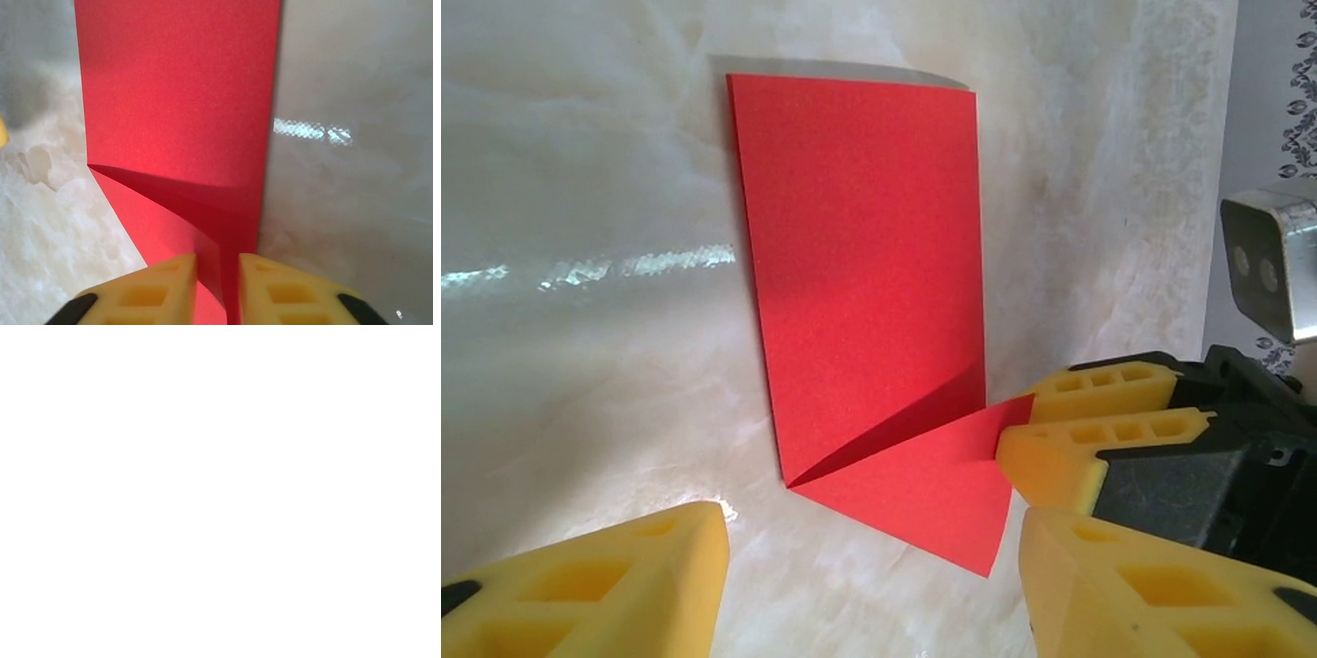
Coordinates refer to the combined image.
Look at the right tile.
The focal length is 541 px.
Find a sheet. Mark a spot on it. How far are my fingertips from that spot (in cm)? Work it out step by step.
Where the fingertips would meet: pixel (875, 530), depth ≈ 9.4 cm
Sheet: pixel (857, 260), depth ≈ 14.6 cm
Ahead = object depth − fingertip depth = 14.6 − 9.4 = 5.2 cm
Right of the fingertips ≈ -0.4 cm
Down from the fingertips ≈ -5.4 cm
Straight-line distance = √(ahead² + right² + down²) = √(5.2² + (-0.4)² + (-5.4)²) = 7.5 cm
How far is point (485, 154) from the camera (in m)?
0.081
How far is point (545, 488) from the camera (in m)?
0.094
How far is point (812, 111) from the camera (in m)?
0.127
